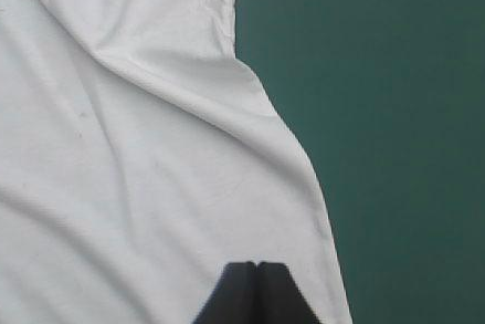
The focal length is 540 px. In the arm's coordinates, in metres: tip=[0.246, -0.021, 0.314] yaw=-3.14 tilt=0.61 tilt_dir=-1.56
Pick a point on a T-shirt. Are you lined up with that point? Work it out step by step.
T-shirt: pixel (64, 196)
Where the gripper would land, going straight down: (248, 297)
Error right in the image ≈ -0.122 m
Error up in the image ≈ 0.061 m
Image right, in the arm's axes = (cos(yaw), sin(yaw)) = (cos(-3.14), sin(-3.14)) = (-1.000, -0.002)
Image up, in the arm's axes = (-sin(yaw), cos(yaw)) = (0.002, -1.000)
Move = error right * image right + error up * image up = -0.122 * (-1.000, -0.002) + 0.061 * (0.002, -1.000) = (0.122, -0.061) m
Goal = tip + move = (0.246, -0.021) + (0.122, -0.061) = (0.368, -0.082) m
Distance to move = sqrt(0.122^2 + (-0.061)^2) = 0.136 m
Lined up (within 0.02 m)? 0.136 >= 0.02, so no
